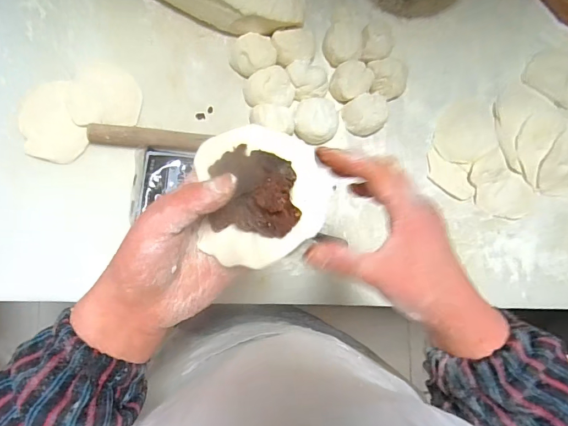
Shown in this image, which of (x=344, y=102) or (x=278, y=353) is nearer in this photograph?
(x=278, y=353)

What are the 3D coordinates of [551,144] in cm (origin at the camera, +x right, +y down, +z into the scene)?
(34.1, -8.9, 61.1)

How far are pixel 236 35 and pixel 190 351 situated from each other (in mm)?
403

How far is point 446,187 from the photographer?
59.7cm

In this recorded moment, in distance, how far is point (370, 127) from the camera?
56.6 centimetres

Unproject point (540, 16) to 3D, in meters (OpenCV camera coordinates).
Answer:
(0.349, -0.275, 0.657)

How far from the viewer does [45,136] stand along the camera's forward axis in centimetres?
47.1

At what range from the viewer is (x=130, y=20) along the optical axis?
0.517 meters

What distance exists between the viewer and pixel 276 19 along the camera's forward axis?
520 millimetres

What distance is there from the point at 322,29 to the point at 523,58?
0.286m

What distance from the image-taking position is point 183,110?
52.6cm

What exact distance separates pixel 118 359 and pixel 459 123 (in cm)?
54.0

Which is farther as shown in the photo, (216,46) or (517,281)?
(517,281)

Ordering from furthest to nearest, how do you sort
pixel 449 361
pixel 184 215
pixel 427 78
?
1. pixel 427 78
2. pixel 449 361
3. pixel 184 215

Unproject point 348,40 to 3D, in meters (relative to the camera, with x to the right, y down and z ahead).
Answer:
(0.075, -0.218, 0.549)

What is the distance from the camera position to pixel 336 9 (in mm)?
590

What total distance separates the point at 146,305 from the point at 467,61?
57.6 cm

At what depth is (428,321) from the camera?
0.289m

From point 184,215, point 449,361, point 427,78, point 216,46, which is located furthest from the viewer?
point 427,78

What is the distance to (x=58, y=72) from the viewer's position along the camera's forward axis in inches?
19.03

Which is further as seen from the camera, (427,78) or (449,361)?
(427,78)

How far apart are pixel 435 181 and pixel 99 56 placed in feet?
1.559

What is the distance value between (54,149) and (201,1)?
0.841 feet
